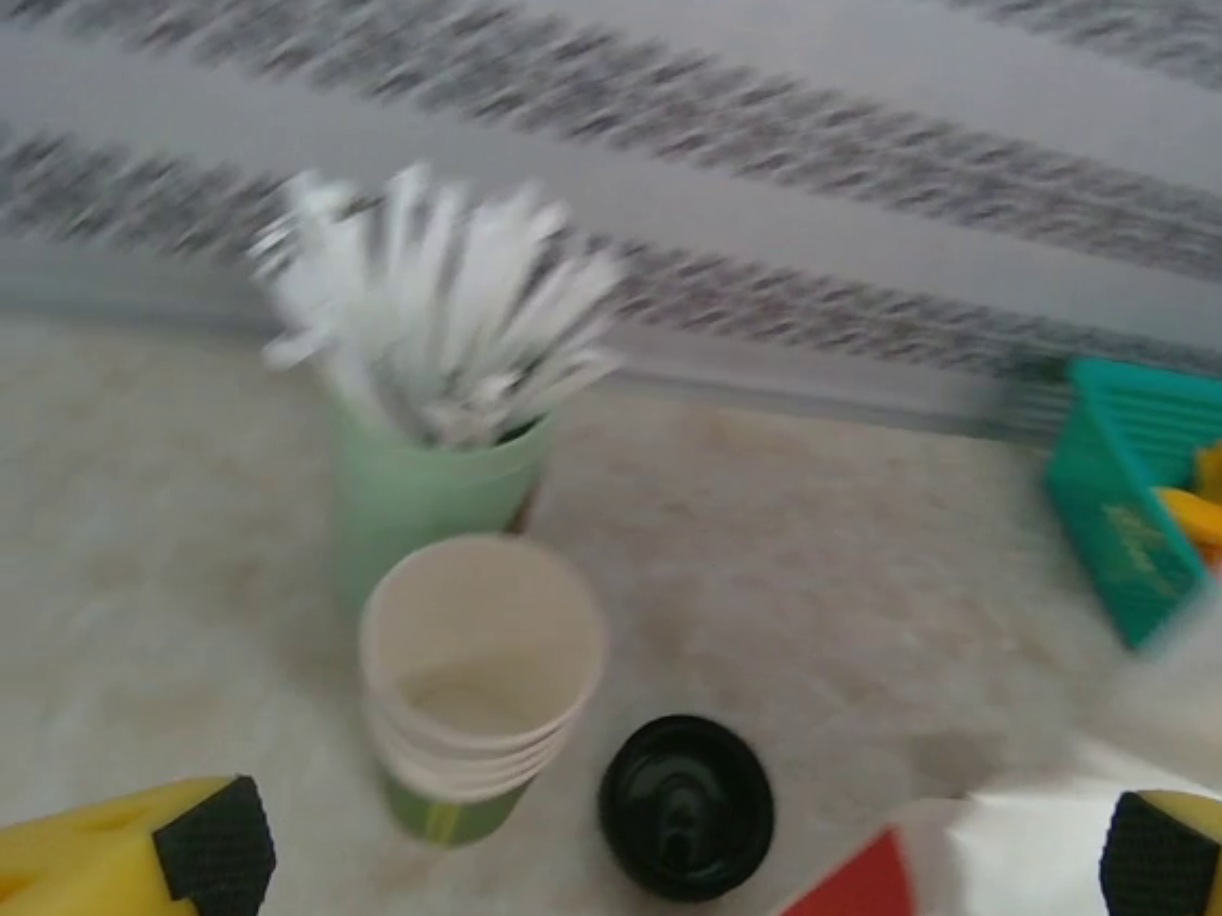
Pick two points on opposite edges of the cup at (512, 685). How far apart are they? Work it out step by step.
True size ≈ 8.1 cm
Endpoints: (366, 697), (598, 679)
Size in the image = √((598 − 366)² + (697 − 679)²) = 233 px
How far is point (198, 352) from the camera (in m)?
0.560
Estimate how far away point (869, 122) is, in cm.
56.6
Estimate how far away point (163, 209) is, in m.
0.534
